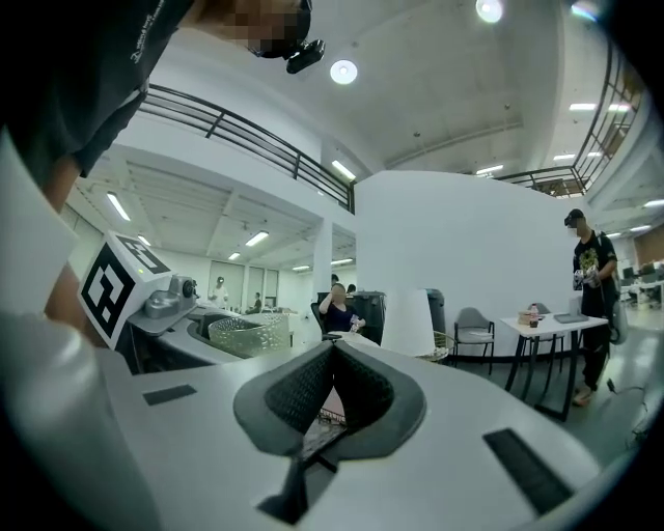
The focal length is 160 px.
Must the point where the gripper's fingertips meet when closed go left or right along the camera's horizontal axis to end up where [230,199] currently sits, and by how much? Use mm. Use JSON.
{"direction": "left", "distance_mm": 1586}

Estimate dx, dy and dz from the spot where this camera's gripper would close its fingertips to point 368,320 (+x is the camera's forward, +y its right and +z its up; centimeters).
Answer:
(194.6, 50.0, -73.4)

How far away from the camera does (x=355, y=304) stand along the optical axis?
2169 millimetres

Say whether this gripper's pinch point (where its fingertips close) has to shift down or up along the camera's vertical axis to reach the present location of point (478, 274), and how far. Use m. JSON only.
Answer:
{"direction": "down", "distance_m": 0.098}

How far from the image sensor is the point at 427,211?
92.99 inches

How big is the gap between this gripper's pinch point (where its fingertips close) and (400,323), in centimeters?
34.9

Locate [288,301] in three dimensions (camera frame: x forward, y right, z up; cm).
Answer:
(641.8, -186.3, -159.5)

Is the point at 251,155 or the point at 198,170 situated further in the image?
the point at 251,155

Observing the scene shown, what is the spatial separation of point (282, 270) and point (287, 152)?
189.54 inches

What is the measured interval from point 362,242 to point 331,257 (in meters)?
0.87

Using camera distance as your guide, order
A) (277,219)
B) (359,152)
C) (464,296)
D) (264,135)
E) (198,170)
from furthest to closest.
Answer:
(359,152)
(277,219)
(264,135)
(464,296)
(198,170)

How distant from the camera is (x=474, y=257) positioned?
181.9 cm

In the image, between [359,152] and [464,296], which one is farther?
[359,152]

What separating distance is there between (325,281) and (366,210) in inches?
71.60

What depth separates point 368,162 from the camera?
4533mm

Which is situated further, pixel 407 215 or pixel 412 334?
pixel 407 215

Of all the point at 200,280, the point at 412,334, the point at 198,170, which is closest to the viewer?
the point at 412,334

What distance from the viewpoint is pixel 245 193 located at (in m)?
1.96

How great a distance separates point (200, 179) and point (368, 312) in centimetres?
293.6

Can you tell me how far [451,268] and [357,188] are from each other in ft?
8.70

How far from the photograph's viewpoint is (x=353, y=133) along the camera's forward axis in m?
4.05

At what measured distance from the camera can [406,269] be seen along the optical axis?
8.202ft

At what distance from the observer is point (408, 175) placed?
104.88 inches

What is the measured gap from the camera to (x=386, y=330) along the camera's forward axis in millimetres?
419

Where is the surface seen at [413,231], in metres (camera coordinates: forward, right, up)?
(2.500, 1.386, 0.551)

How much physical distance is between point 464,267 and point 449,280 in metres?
0.29

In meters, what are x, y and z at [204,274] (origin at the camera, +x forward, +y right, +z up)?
(5.052, -4.922, -0.407)
